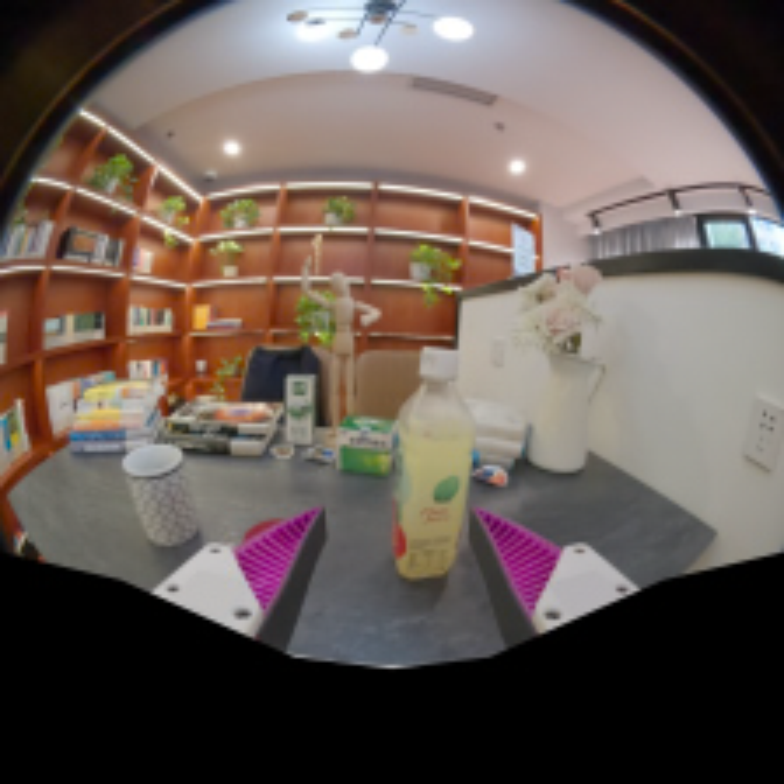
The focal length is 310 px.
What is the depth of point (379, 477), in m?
0.49
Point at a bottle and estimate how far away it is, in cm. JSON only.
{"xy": [432, 470], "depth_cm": 23.4}
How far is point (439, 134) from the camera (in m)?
1.66
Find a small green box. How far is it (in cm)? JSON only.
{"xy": [365, 446], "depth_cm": 48.4}
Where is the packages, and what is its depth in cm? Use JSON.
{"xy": [218, 425], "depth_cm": 52.1}
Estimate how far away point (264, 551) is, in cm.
9.5
